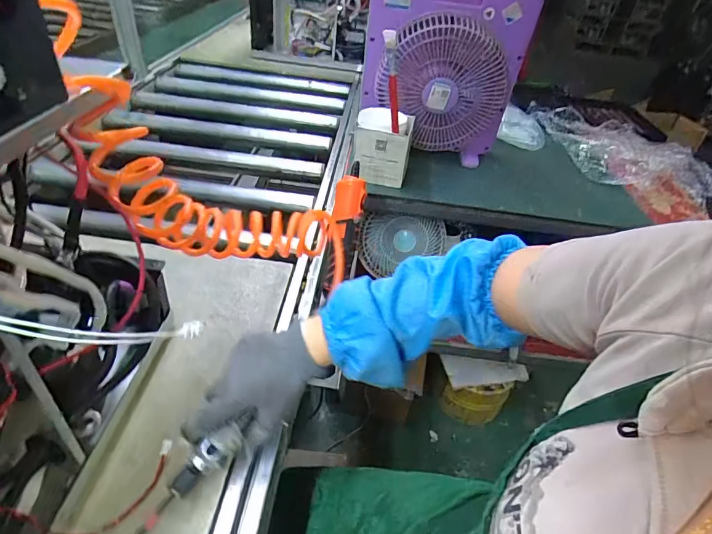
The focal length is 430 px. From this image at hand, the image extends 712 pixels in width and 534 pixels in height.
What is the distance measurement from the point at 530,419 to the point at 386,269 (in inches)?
28.36

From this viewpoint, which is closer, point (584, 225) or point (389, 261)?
point (584, 225)

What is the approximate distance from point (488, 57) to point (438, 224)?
1.174 feet

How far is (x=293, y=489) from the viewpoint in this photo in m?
0.655

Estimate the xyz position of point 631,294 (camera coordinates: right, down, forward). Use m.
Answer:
(0.159, 0.016, 0.250)

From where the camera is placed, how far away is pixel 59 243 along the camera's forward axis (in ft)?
1.346

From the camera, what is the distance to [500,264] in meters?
0.392

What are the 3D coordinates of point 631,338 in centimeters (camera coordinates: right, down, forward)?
(15.6, 4.0, 24.5)

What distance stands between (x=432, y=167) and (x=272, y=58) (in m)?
0.836

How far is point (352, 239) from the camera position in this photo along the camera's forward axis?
3.358ft

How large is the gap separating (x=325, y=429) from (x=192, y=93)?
3.518 feet

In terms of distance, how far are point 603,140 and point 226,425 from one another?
44.93 inches

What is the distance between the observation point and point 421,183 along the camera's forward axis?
2.889 ft

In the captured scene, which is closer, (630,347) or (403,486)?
(630,347)

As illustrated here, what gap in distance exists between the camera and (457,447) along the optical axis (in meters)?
1.270

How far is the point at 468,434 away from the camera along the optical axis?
1.304 meters

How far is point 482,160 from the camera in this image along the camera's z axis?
1.003m

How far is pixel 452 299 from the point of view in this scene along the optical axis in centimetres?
38.8

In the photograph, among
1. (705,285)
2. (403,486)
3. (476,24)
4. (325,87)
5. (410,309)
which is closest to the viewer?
(705,285)

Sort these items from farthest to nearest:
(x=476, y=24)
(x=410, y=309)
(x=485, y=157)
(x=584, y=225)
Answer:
(x=485, y=157)
(x=584, y=225)
(x=476, y=24)
(x=410, y=309)

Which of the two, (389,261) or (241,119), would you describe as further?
(241,119)

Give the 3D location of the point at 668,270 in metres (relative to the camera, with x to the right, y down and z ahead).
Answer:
(0.171, 0.002, 0.237)

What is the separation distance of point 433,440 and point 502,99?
95.5 cm
